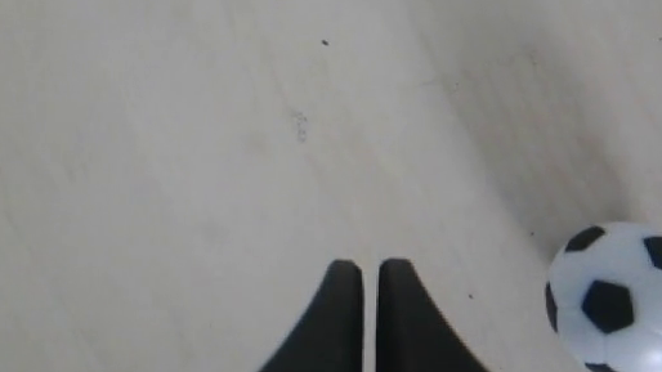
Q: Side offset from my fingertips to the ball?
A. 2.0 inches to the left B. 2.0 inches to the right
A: B
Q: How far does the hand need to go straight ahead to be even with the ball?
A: 0.3 inches
